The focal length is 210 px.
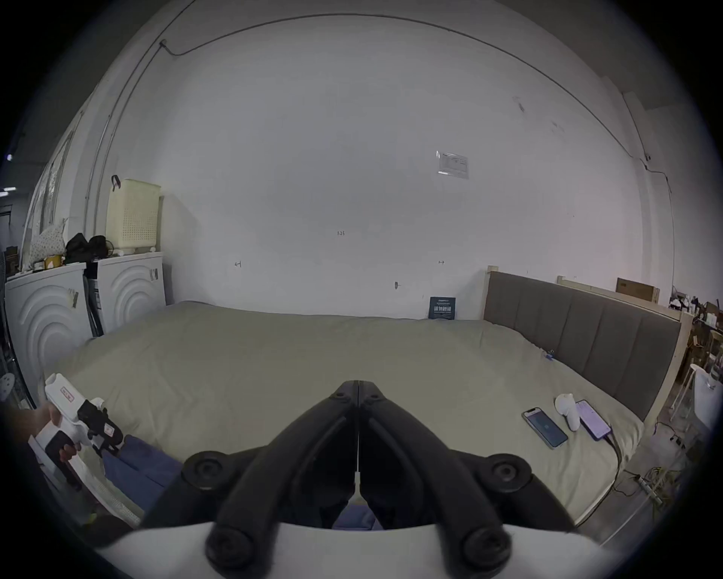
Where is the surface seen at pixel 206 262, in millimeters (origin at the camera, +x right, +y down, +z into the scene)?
(-1019, -180, 1166)

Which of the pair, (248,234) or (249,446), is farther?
(248,234)

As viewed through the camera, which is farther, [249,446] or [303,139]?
[303,139]

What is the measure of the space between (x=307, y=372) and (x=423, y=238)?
38.43 inches

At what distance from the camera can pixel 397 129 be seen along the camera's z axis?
107.2 cm

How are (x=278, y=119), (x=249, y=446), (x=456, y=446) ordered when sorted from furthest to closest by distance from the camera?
1. (x=278, y=119)
2. (x=456, y=446)
3. (x=249, y=446)

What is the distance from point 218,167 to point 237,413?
1438 millimetres

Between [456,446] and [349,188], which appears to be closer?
[456,446]

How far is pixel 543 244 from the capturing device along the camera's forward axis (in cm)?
123.9

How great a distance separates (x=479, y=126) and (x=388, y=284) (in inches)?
51.98

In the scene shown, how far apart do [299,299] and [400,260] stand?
633 millimetres

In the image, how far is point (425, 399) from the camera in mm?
495

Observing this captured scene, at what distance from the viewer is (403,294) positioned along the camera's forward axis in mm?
1258

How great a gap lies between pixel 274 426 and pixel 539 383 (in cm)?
75.7

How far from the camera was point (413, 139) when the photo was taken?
1.09 metres

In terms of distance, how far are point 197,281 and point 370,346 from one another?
1.25 meters

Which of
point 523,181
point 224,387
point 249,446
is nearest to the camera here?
point 249,446

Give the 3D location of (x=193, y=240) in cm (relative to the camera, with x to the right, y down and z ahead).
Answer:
(-114.0, -33.6, 113.4)

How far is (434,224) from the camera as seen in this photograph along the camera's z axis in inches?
47.00

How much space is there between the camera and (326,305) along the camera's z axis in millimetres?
1245

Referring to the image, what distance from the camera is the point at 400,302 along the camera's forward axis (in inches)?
49.78

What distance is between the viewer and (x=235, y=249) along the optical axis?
1163 millimetres

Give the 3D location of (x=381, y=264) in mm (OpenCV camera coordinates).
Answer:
(113, -144, 1222)
